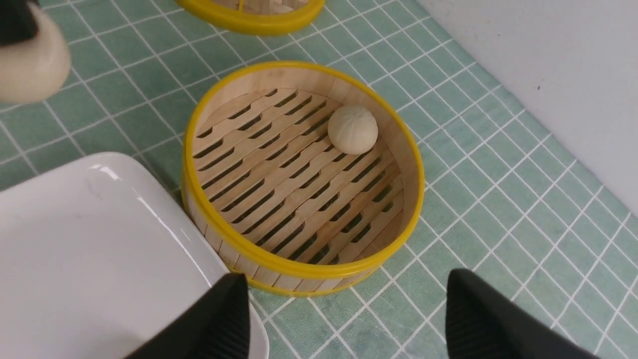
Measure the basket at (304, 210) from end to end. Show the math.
True size ≈ 22.2 cm
Opposite edges: (221, 80), (377, 268)
Apparent size = √((377 - 221)² + (268 - 80)²) = 244 px
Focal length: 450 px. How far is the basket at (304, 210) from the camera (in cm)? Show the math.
Depth = focal length · true size / apparent size = 450 · 22.2 / 244 = 40.9 cm
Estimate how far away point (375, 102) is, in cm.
47.6
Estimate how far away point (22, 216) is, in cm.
36.6
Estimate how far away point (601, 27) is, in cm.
52.0
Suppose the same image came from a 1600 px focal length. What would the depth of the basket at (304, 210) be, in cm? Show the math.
Depth = focal length · true size / apparent size = 1600 · 22.2 / 244 = 145.6 cm
